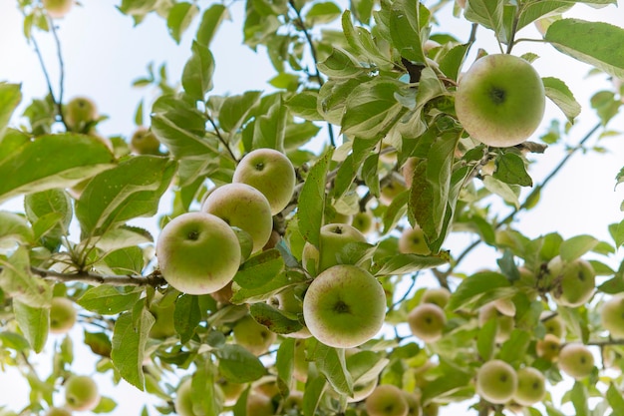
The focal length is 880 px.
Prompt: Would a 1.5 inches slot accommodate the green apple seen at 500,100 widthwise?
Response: No

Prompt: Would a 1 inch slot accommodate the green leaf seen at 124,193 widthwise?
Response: No

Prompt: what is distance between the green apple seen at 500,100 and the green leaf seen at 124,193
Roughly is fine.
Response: 12 inches

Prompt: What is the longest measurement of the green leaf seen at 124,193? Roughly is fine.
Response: 3 inches

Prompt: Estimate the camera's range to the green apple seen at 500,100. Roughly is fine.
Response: 25 inches

